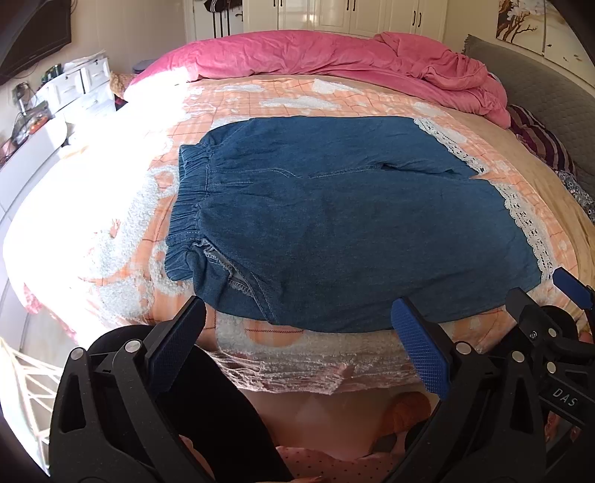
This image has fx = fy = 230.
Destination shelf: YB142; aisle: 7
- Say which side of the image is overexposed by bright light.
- The left side.
- How far apart are the peach blanket near (x=283, y=97) and the point at (x=182, y=88) in real space, point to point (centimetres)?
- 42.8 cm.
- The point at (x=224, y=315) from the point at (x=272, y=404), distance (centimetres)?
- 47.2 cm.
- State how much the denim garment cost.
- Can't tell from the photo.
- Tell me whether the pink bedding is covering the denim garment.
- No, the denim garment is not covered by the pink bedding.
- Can you tell me whether the peach blanket near (x=283, y=97) or the point at (x=182, y=88) is closer to the camera?
- The peach blanket near (x=283, y=97).
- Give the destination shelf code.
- YB142
